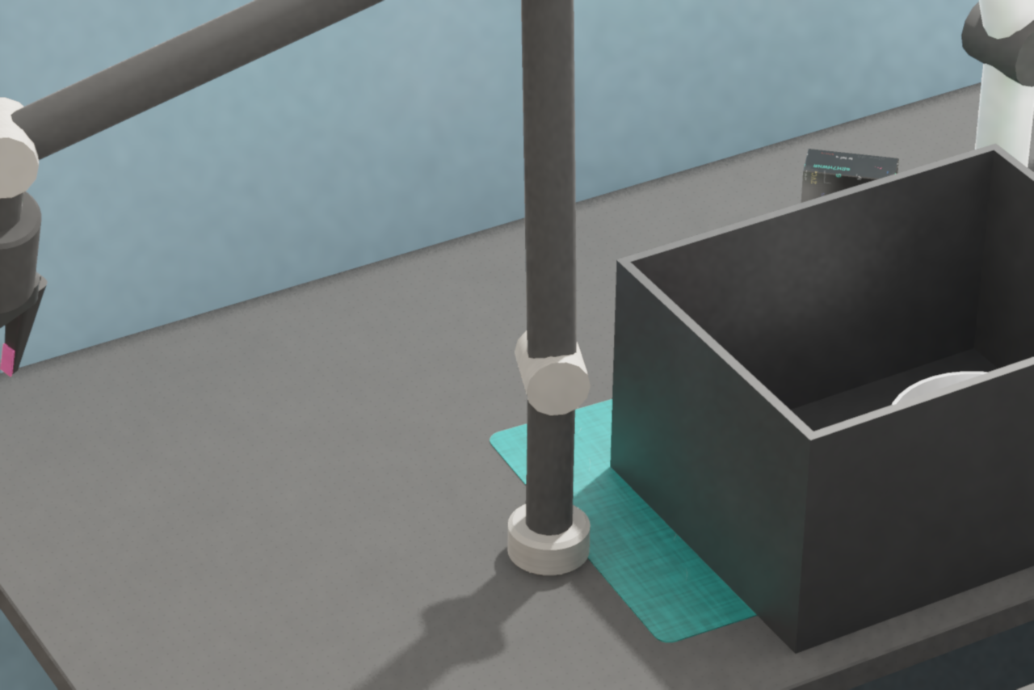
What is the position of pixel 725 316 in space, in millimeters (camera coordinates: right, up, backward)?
(184, 25, -3167)

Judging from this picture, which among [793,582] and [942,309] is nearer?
[793,582]

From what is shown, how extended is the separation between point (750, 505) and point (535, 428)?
7.52 inches

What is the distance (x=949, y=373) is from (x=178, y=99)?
739 mm

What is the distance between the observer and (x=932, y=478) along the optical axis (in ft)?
9.719

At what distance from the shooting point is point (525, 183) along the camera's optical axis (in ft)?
9.429

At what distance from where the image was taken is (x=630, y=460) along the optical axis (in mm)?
3161

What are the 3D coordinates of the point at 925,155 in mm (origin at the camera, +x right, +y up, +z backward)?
(415, 193, -3648)

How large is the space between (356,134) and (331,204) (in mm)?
74

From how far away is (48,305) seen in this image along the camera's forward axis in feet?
10.828

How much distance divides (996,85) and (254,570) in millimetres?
917

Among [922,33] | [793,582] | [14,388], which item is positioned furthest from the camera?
[922,33]

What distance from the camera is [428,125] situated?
3421mm

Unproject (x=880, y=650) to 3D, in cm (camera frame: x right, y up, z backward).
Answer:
(30.3, -25.5, -299.4)

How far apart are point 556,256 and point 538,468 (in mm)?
215

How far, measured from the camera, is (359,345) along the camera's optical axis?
3356mm

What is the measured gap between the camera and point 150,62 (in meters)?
2.689

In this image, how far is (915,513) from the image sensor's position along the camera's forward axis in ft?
9.757

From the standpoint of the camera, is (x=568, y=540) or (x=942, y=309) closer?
(x=568, y=540)

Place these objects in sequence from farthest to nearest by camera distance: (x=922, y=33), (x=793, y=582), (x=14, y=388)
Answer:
(x=922, y=33)
(x=14, y=388)
(x=793, y=582)

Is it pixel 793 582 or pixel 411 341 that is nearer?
pixel 793 582

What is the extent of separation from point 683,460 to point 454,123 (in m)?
0.520

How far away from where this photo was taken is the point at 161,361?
10.927 feet
